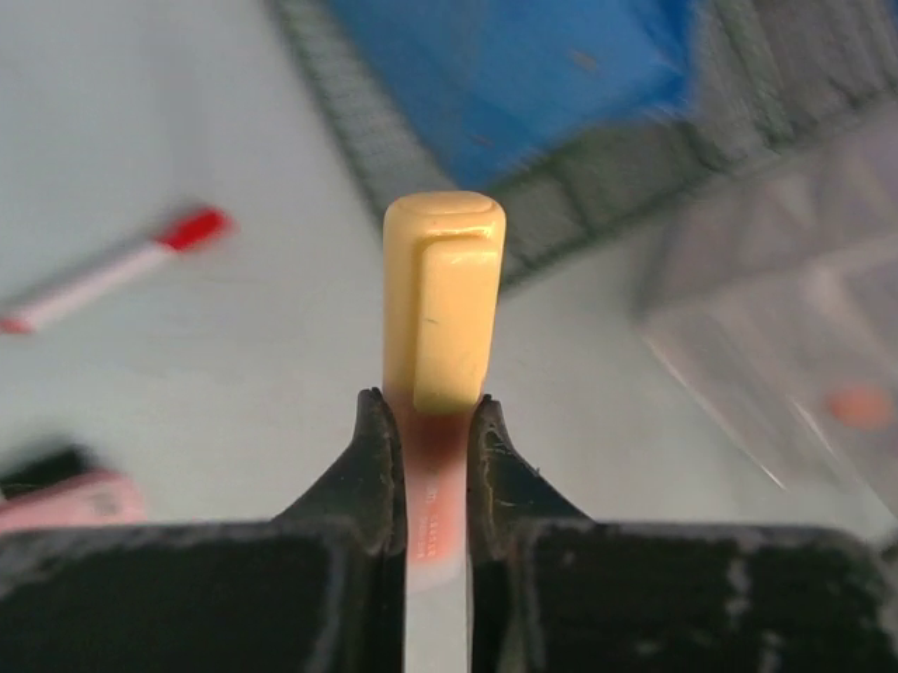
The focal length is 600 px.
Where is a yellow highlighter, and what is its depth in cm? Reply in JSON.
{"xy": [444, 225], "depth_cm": 10.5}
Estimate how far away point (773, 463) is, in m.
0.55
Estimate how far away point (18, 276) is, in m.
0.25
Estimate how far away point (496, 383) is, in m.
0.39
